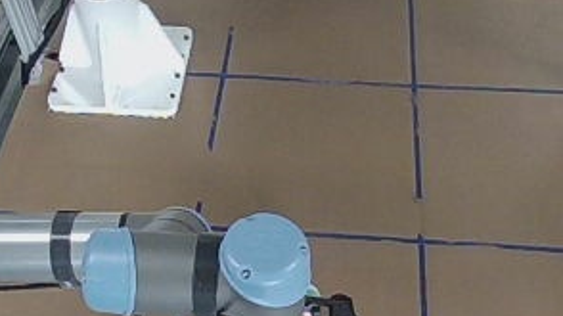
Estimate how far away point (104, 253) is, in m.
0.595
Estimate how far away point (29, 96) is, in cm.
144.3
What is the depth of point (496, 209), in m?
1.283
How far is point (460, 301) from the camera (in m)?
1.173
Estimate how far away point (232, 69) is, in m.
1.501
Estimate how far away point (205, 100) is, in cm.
144.5
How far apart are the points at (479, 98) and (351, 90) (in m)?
0.263
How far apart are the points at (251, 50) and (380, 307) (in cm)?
68.6
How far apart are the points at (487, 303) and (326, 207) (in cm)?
32.8
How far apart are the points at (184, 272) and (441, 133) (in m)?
0.925
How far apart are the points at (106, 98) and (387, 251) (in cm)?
63.5
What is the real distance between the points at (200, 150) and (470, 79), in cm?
58.9
